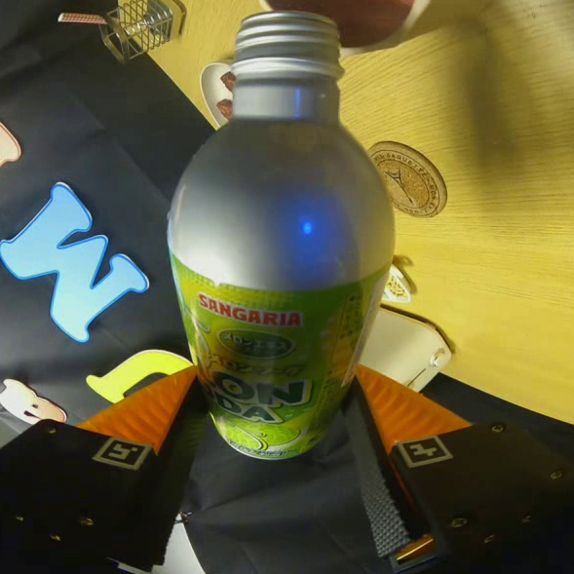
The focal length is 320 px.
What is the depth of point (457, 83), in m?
0.186
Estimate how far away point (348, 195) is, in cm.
7.3
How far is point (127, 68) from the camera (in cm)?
60.2
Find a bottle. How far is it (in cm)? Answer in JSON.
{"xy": [282, 209], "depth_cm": 6.8}
